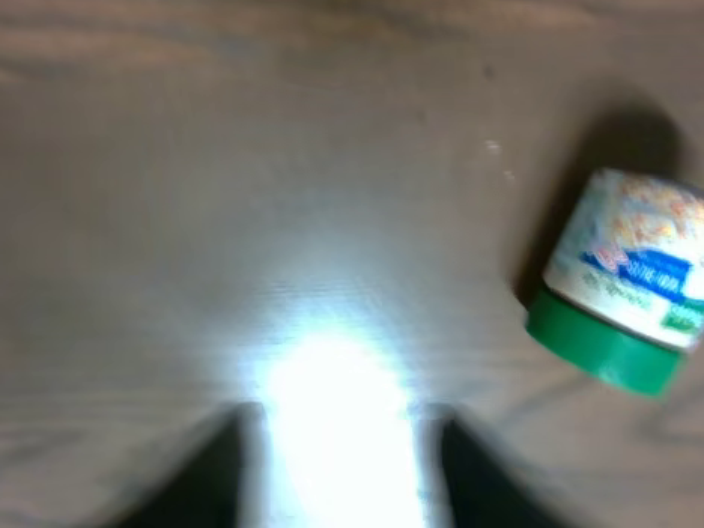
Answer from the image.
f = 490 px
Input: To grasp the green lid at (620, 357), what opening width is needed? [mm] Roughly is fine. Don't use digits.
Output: twenty-two millimetres
